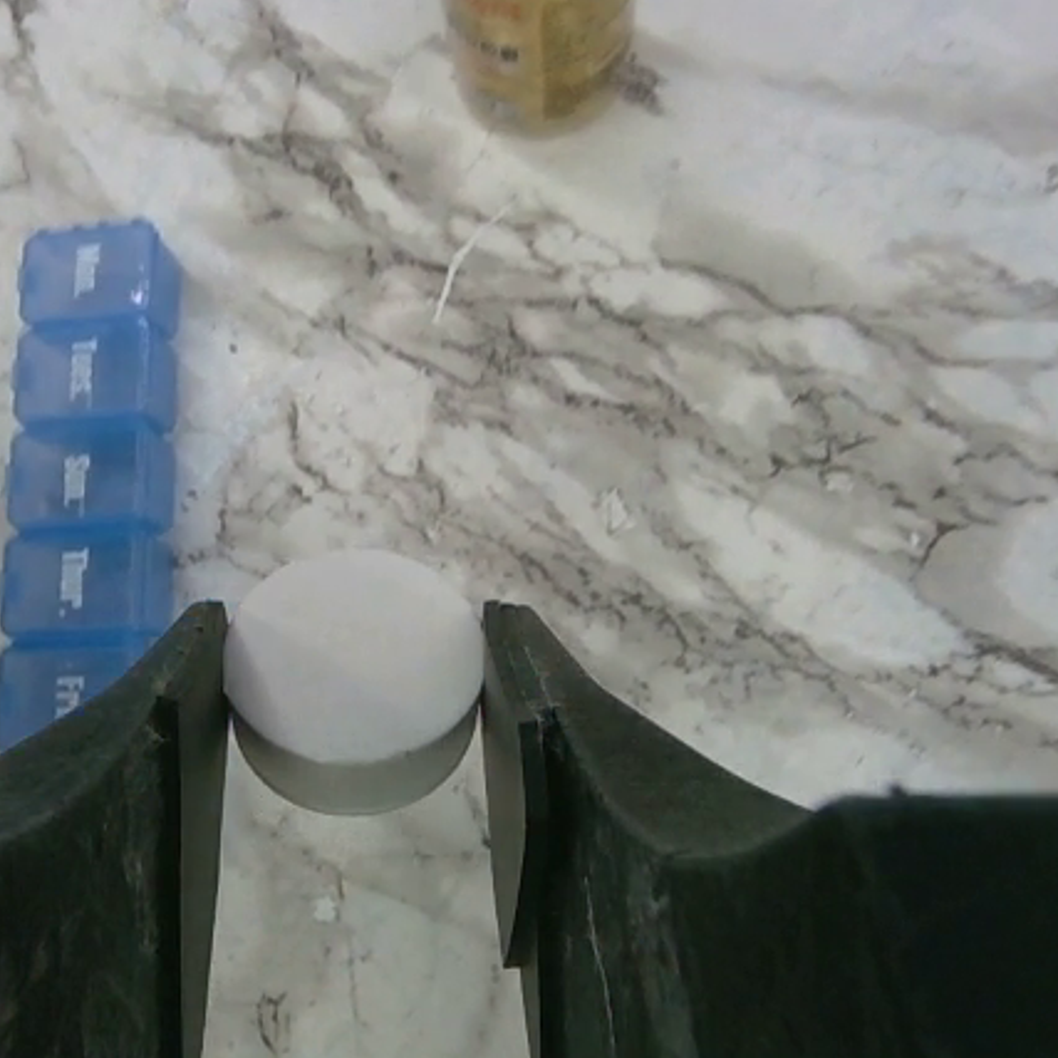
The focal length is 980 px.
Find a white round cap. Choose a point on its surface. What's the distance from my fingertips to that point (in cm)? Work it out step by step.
Where the fingertips would meet: at (361, 622), depth ≈ 14.9 cm
White round cap: at (355, 647), depth ≈ 13.9 cm
Forward = object depth - fingertip depth = 13.9 - 14.9 = -1.0 cm
Right of the fingertips ≈ 0.0 cm
Down from the fingertips ≈ 0.2 cm
Total distance = √(forward² + right² + down²) = √((-1.0)² + 0.0² + 0.2²) = 1.0 cm
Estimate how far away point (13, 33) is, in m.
0.32
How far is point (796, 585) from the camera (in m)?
0.24
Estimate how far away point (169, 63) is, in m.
0.30
